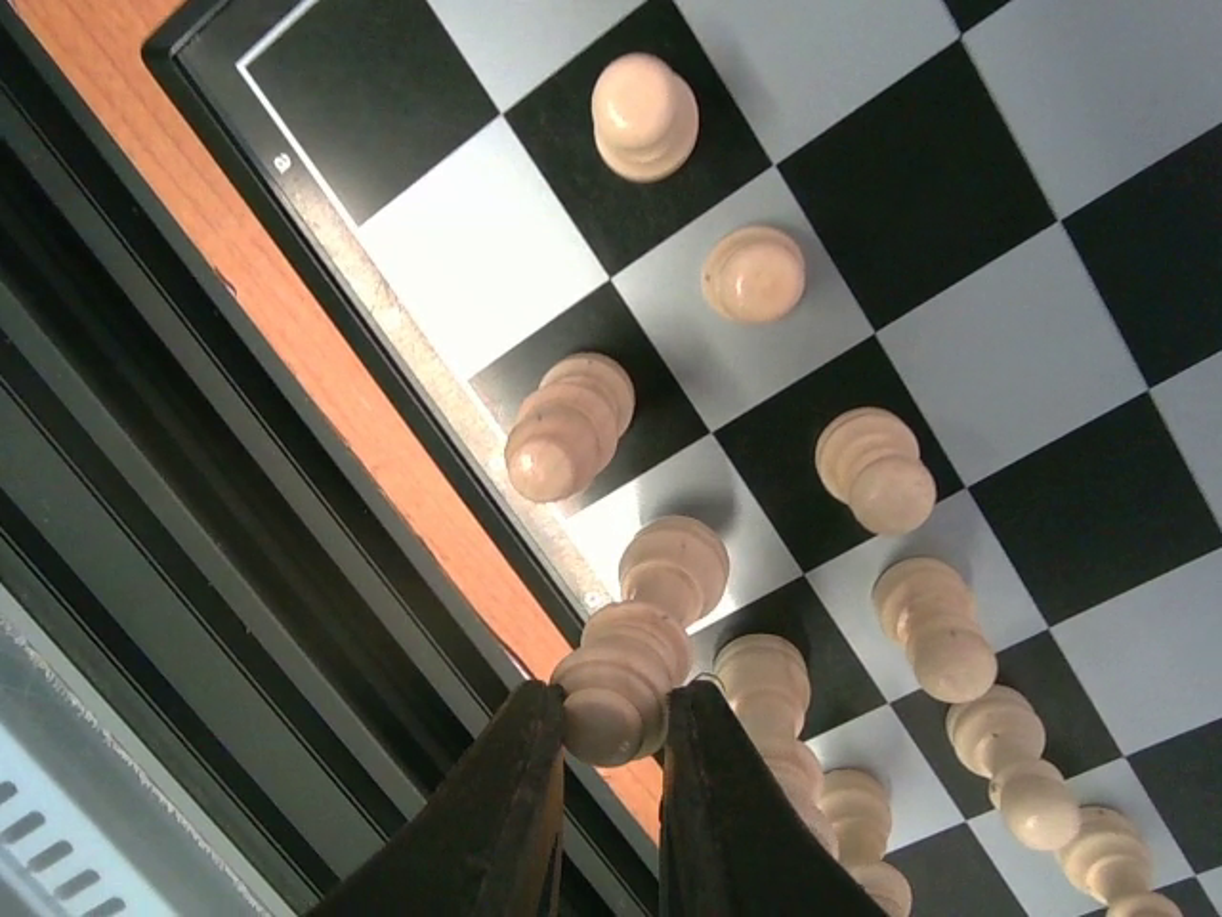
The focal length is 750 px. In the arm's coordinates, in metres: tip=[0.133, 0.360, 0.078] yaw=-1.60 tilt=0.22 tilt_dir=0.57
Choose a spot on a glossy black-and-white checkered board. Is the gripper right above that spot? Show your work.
Glossy black-and-white checkered board: pixel (990, 172)
Where the gripper would land: (620, 722)
Offset right in the image ≈ 0.051 m
Offset up in the image ≈ 0.070 m
Image right, in the arm's axes = (cos(yaw), sin(yaw)) = (cos(-1.60), sin(-1.60)) = (-0.029, -1.000)
Image up, in the arm's axes = (-sin(yaw), cos(yaw)) = (1.000, -0.029)
Move = offset right × image right + offset up × image up = 0.051 × (-0.029, -1.000) + 0.070 × (1.000, -0.029) = (0.069, -0.053) m
Goal = tip + move = (0.133, 0.360) + (0.069, -0.053) = (0.202, 0.307) m
Distance to move = √(0.069² + (-0.053)²) = 0.087 m
Lined up (within 0.02 m)? 0.087 ≥ 0.02, so no
